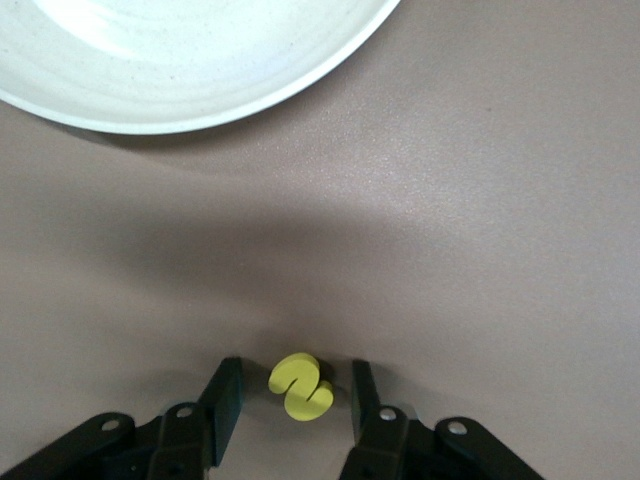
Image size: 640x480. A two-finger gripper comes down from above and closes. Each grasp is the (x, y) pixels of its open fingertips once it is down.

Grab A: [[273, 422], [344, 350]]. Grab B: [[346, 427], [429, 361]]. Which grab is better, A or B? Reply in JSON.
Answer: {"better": "A", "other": "misses"}

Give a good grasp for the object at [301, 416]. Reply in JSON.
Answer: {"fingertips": [[262, 413], [344, 349]]}

